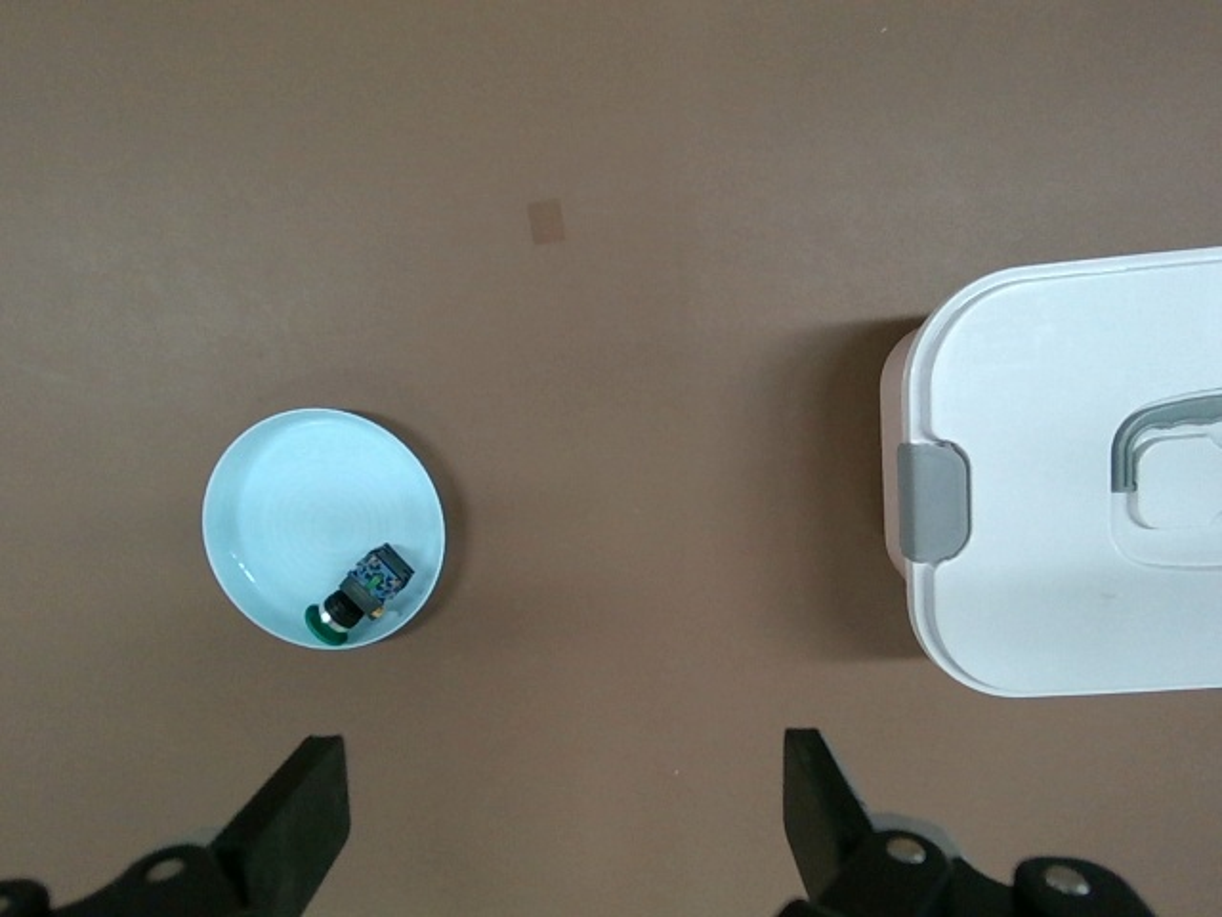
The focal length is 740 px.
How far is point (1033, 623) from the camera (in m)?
0.402
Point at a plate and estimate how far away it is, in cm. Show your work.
Position in the image: (316, 486)
Edge pixels: (203, 529), (443, 529)
Size in pixels = 443 - 203 = 240 px
Physical size: about 18.7 cm
Depth = focal length * physical size / size in pixels = 740 * 18.7 / 240 = 57.7 cm
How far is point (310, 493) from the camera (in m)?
0.569
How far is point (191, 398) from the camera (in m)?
0.564
